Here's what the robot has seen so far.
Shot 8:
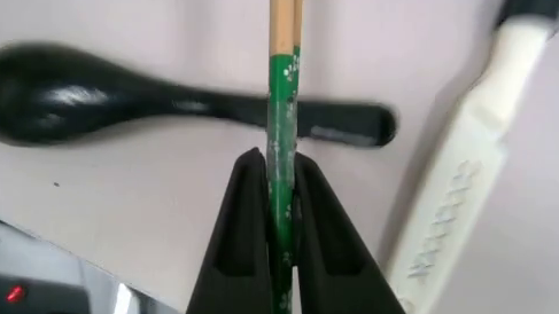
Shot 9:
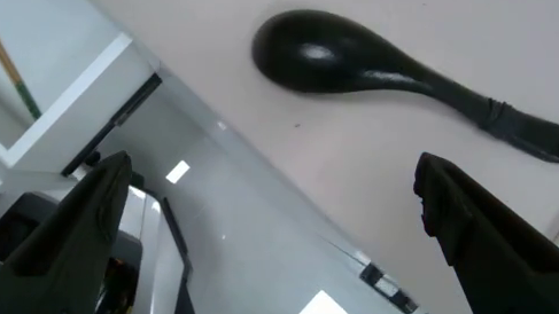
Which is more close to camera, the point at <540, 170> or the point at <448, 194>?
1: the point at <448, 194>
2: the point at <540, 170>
1: the point at <448, 194>
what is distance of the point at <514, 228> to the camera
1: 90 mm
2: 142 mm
1: 90 mm
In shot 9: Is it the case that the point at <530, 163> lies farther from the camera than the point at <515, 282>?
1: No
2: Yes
2: Yes
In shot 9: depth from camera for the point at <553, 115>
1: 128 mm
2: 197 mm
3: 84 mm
2: 197 mm
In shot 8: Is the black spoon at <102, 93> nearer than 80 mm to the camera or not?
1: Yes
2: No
2: No
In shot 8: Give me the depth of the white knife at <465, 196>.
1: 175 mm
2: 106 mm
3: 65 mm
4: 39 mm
1: 175 mm
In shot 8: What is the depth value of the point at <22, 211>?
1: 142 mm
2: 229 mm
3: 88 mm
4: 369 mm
1: 142 mm
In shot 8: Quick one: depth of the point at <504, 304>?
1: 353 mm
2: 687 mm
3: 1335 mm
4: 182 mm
4: 182 mm
